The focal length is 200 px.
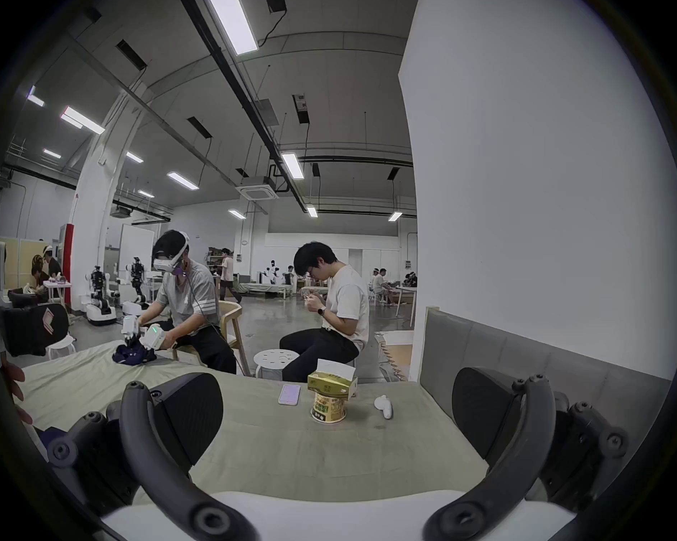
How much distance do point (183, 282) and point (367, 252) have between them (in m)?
8.285

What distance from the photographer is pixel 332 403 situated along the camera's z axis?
0.608m

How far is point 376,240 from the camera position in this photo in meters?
9.039

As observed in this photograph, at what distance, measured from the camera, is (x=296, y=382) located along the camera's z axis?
95.9 cm

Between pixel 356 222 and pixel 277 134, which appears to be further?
pixel 356 222

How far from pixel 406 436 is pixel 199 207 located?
455.57 inches

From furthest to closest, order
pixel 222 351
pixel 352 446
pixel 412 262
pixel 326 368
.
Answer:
pixel 412 262, pixel 222 351, pixel 326 368, pixel 352 446

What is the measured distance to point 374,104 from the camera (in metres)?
4.068

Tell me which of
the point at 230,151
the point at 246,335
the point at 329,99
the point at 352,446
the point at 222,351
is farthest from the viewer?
the point at 230,151

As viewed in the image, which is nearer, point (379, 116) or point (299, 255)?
point (299, 255)

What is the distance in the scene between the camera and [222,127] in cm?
456.0

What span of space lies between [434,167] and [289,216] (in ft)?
28.270

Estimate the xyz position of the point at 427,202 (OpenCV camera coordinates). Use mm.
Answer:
(564, -430, 1179)

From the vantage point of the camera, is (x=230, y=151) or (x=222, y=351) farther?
(x=230, y=151)

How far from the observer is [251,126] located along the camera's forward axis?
4.780 meters

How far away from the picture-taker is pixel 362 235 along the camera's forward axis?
904.7 cm

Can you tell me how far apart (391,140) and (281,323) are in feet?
20.178

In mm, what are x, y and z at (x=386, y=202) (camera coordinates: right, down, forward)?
(2301, -3273, 9333)

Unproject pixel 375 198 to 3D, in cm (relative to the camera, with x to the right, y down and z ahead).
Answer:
(179.6, -347.1, 943.1)

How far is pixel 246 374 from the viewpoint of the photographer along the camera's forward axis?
1.510 metres

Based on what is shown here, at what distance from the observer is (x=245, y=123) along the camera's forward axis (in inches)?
180.25

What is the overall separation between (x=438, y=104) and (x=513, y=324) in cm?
118.0

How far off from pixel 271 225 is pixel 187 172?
457.8cm
